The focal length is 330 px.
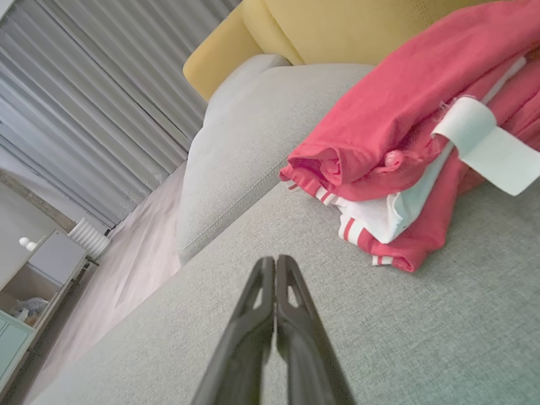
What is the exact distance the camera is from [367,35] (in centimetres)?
66.1

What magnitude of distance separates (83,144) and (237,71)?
7.044ft

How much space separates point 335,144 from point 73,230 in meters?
3.429

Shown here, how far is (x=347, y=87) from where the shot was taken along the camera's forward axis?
0.616 metres

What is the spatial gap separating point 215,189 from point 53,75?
3479 millimetres

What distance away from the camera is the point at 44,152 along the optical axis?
3.522m

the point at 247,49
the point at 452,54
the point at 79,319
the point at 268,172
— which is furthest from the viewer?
the point at 247,49

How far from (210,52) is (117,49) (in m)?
1.234

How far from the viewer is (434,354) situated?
0.142 metres

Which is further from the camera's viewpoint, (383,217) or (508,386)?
(383,217)

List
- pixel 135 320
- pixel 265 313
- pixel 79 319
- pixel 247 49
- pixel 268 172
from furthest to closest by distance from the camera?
1. pixel 247 49
2. pixel 79 319
3. pixel 268 172
4. pixel 135 320
5. pixel 265 313

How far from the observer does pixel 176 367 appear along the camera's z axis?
0.844ft

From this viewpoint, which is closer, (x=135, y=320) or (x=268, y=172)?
(x=135, y=320)

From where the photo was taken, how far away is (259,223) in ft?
1.175

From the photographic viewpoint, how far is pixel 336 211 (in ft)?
0.886

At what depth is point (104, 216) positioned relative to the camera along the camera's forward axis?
3.849 metres

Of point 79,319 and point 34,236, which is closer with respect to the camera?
point 79,319

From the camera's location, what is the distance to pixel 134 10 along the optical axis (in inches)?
124.77

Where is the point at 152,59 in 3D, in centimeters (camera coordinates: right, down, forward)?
(-114.5, -138.0, 333.3)

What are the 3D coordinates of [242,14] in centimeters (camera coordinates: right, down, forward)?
(-18.8, -126.4, 234.7)

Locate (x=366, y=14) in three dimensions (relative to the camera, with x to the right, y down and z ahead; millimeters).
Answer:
(171, -329, 609)

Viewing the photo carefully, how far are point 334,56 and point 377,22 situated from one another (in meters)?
0.394

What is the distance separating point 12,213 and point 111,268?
125.8 cm
